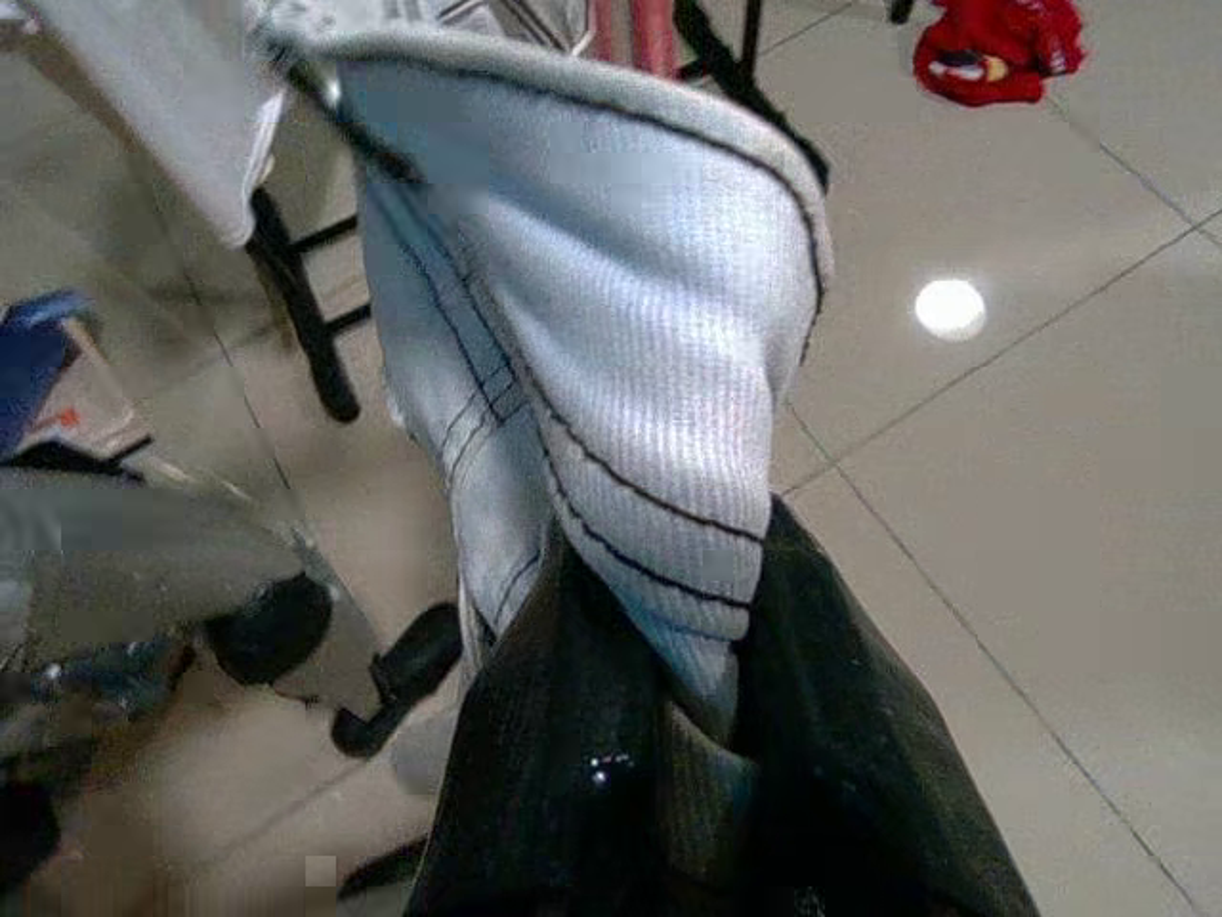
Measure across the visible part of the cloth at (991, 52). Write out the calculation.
True span ≈ 22.2 cm
Endpoints: (915, 52), (1083, 52)
Apparent span = 1083 - 915 = 168 px
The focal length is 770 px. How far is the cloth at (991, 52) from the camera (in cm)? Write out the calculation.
Depth = focal length × true span / apparent span = 770 × 22.2 / 168 = 101.8 cm
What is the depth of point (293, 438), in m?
1.002
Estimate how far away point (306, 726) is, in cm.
86.0
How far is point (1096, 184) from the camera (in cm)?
98.2
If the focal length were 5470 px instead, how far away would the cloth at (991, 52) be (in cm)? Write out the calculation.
Depth = focal length × true span / apparent span = 5470 × 22.2 / 168 = 722.8 cm
